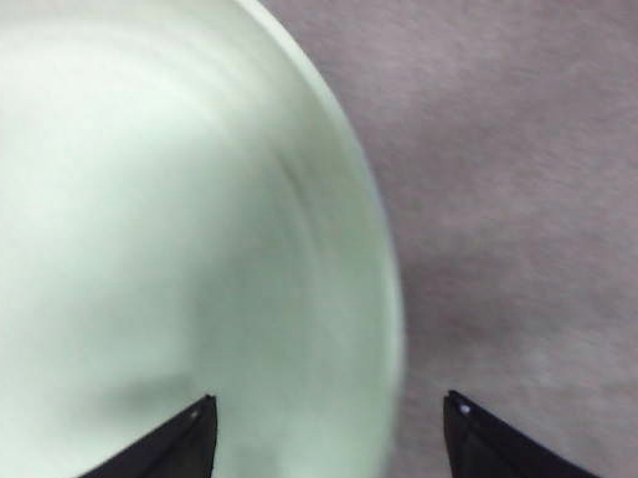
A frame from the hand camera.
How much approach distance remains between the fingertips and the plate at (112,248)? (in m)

Looks like 0.053 meters.

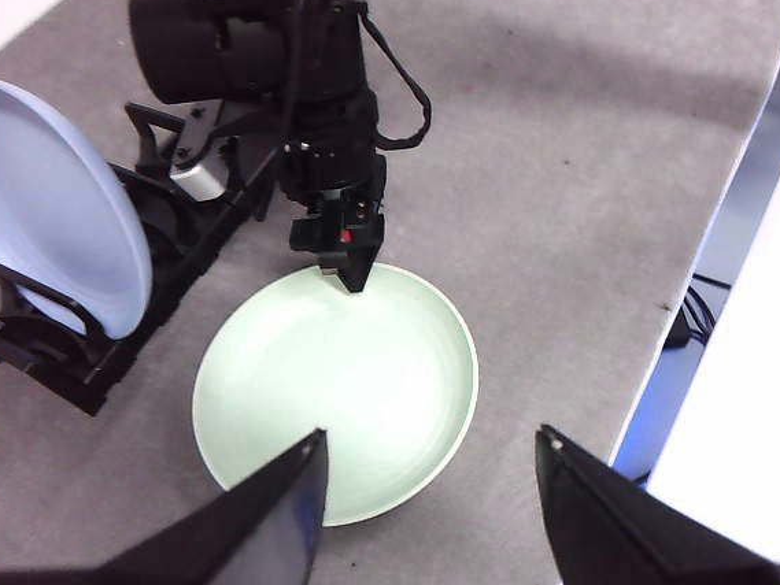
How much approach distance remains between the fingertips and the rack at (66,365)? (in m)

Looks like 0.313 meters.

